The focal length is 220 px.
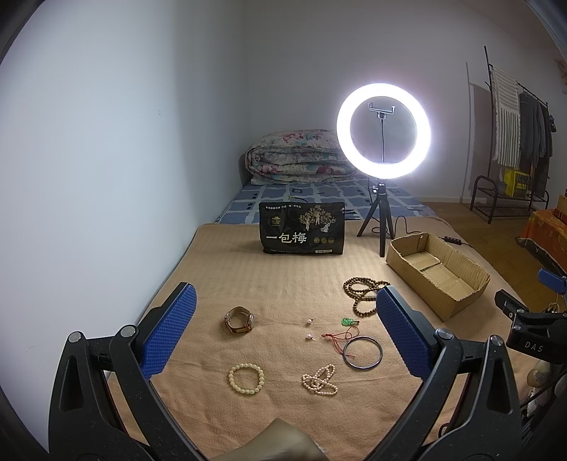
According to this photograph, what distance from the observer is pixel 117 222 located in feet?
1.20

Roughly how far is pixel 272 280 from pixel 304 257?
126mm

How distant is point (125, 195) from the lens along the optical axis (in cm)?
38.9

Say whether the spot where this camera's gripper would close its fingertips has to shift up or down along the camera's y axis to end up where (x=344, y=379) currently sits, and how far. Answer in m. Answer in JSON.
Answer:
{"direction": "down", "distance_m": 0.214}

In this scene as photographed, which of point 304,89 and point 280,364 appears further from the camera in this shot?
point 304,89

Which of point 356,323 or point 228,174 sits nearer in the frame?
point 356,323

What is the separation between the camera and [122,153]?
36.6 cm

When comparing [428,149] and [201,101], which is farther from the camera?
[201,101]

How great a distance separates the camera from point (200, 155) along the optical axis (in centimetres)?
77.4

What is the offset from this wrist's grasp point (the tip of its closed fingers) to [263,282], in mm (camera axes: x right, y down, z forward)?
(-50, 107, 385)

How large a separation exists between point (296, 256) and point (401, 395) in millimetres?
450

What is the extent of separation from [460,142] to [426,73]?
769mm

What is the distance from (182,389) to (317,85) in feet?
6.11

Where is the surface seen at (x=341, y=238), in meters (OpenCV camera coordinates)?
(0.156, 0.040, 0.590)

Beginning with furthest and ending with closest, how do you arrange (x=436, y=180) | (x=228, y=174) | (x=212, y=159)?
(x=436, y=180) → (x=228, y=174) → (x=212, y=159)

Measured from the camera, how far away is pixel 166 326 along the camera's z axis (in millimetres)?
77

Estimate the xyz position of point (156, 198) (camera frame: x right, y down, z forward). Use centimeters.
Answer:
(-34.4, -6.8, 51.2)

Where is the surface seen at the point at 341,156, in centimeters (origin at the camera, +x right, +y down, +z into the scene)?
(35.1, -41.7, 127.1)

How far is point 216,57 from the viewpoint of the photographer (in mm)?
806

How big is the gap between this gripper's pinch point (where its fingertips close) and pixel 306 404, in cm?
26.3

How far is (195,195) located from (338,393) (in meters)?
0.74

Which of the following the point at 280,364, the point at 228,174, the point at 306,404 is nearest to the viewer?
the point at 306,404

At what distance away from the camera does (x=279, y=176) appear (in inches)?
52.62

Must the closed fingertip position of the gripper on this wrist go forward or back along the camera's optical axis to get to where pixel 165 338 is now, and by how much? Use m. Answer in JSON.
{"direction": "back", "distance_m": 0.056}

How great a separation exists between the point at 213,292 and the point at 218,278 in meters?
0.05

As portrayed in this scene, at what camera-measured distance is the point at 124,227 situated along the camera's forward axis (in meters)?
0.39

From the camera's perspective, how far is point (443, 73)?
1.27m
